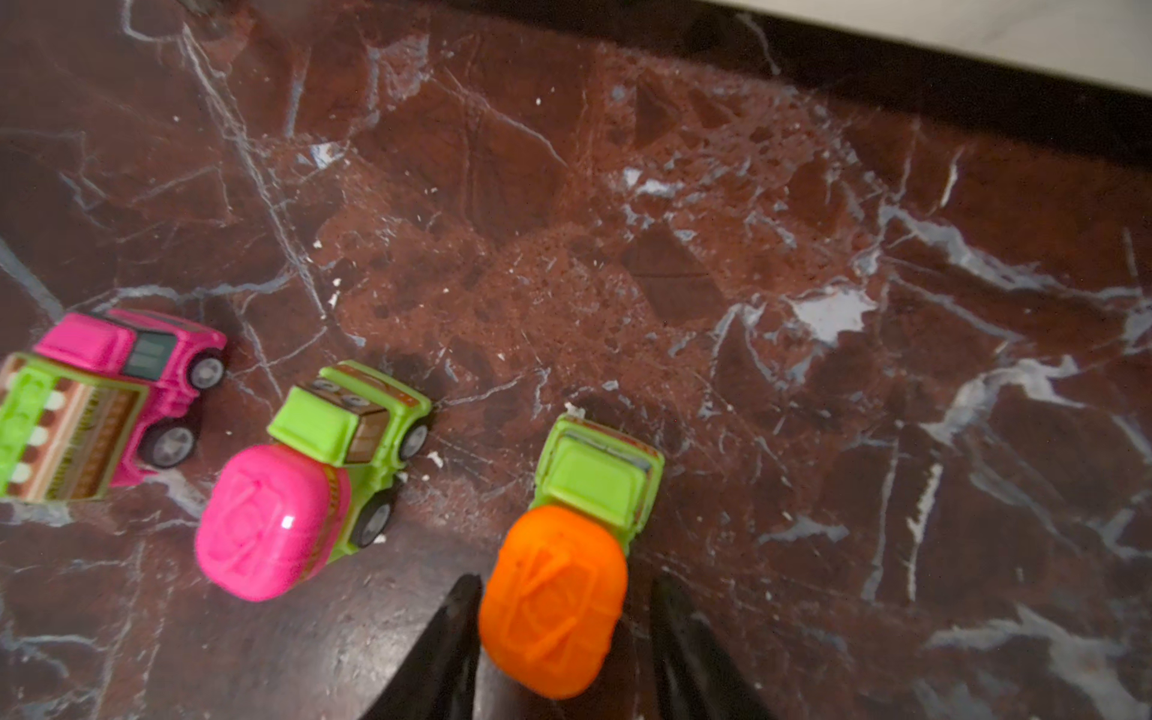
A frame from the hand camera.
Carrying the pink car at pixel column 141, row 346 to the orange-and-green toy car at pixel column 554, row 598 means a horizontal move to the right in the frame.
Left/right direction to push the orange-and-green toy car at pixel column 554, row 598 to the pink-and-green toy car at pixel column 302, row 501: left.
the depth move for the pink car at pixel column 141, row 346 to reach the orange-and-green toy car at pixel column 554, row 598, relative to the camera, is closer
The way the pink car at pixel column 141, row 346 must go, vertically in the frame, to land at the orange-and-green toy car at pixel column 554, row 598 is down.
the on-screen vertical direction for getting the pink car at pixel column 141, row 346 to the pink-and-green toy car at pixel column 302, row 501 is down
